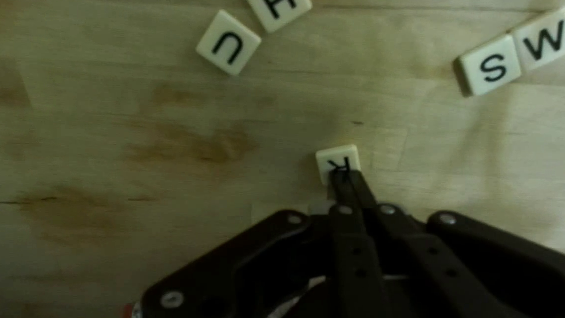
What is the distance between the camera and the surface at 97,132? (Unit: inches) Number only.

6.4

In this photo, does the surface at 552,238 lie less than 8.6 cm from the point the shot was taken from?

No.

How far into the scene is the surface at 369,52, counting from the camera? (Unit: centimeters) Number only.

14.2

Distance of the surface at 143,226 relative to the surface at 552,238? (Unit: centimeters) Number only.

22.1

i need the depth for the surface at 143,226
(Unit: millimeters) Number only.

195

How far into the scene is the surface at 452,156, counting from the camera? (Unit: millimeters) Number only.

170

